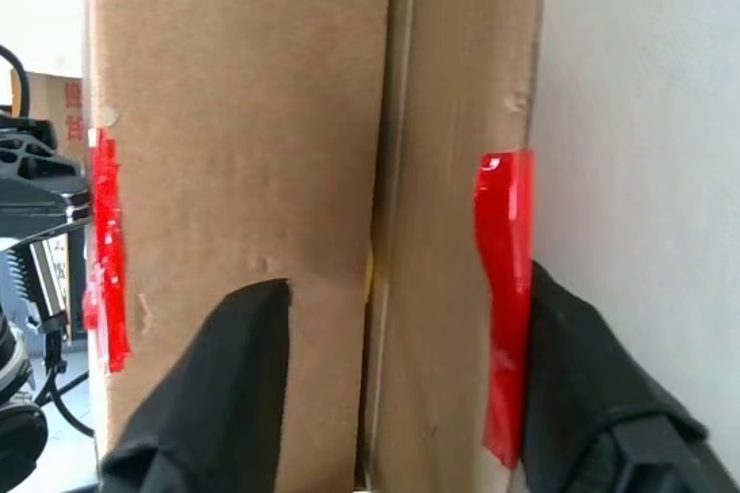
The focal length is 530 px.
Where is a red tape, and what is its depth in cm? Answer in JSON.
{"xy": [505, 175], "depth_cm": 6.8}
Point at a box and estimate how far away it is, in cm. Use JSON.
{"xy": [256, 115], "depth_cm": 10.6}
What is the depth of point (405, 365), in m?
0.123
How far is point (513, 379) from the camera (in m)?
0.072
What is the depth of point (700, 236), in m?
0.100
